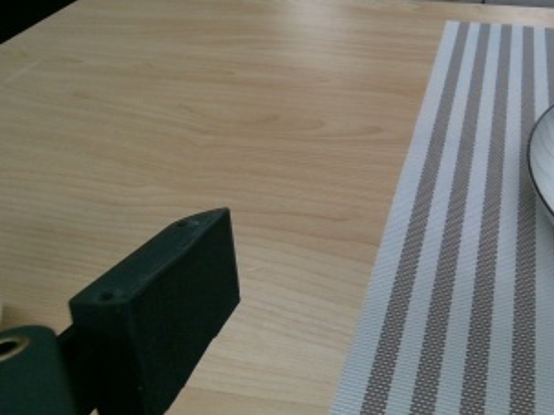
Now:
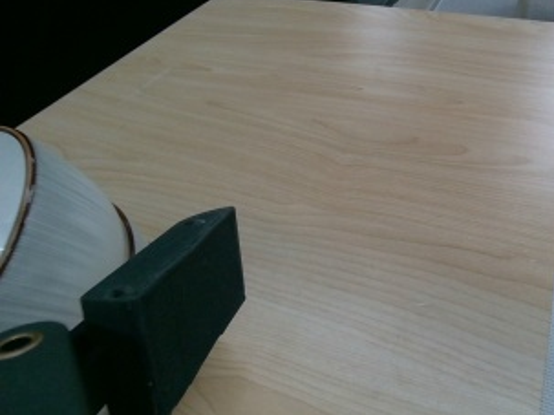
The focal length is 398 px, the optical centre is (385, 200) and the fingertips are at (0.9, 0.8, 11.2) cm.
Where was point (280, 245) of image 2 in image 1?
[125, 226]
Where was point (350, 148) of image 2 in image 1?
[211, 130]
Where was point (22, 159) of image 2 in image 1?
out of view
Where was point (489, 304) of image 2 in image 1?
[317, 263]
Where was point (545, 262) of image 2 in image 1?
[378, 221]
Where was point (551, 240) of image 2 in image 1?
[386, 200]
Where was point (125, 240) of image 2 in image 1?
out of view
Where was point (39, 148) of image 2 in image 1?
out of view
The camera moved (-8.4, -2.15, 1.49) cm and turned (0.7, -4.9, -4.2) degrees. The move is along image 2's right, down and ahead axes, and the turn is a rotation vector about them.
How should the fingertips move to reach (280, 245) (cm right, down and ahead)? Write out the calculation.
In image 1: (125, 226)
Lens distortion: small
Without the rotation = (125, 226) rotated by (-0.7, 4.9, 4.2) degrees = (170, 212)
Parallax in x = 170 − 280 = -110 px
Pixels from centre = 170 − 385 = -215 px
Depth = (focal length × move right − pixels from centre × move ahead) ÷ parallax = (398 × (-8.4) − (-215) × 1.49) ÷ (-110) = (-3343.2 − (-320.35)) ÷ (-110) = -3022.85 ÷ (-110) = 27.5 cm
Right of the camera = (x − centre x) × depth ÷ focal length = (280 − 385) × 27.5 ÷ 398 = -7.3 cm
Down from the camera = (y − centre y) × depth ÷ focal length = (245 − 200) × 27.5 ÷ 398 = 3.1 cm
From the fingertips = (right, down, depth) − fingertips = (-7.3, 3.1, 27.5) − (0.9, 0.8, 11.2) = (-8.2, 2.3, 16.3) cm
Is that point where the fingertips would close? no
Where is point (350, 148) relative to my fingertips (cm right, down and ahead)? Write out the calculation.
In image 1: (211, 130)
Lens distortion: small
Without the rotation = (211, 130) rotated by (-0.7, 4.9, 4.2) degrees = (256, 126)
Parallax in x = 256 − 350 = -94 px
Pixels from centre = 256 − 385 = -129 px
Depth = (focal length × move right − pixels from centre × move ahead) ÷ parallax = (398 × (-8.4) − (-129) × 1.49) ÷ (-94) = (-3343.2 − (-192.21)) ÷ (-94) = -3150.99 ÷ (-94) = 33.5 cm
Right of the camera = (x − centre x) × depth ÷ focal length = (350 − 385) × 33.5 ÷ 398 = -2.9 cm
Down from the camera = (y − centre y) × depth ÷ focal length = (148 − 200) × 33.5 ÷ 398 = -4.4 cm
From the fingertips = (right, down, depth) − fingertips = (-2.9, -4.4, 33.5) − (0.9, 0.8, 11.2) = (-3.8, -5.2, 22.3) cm
Is that point where the fingertips would close? no
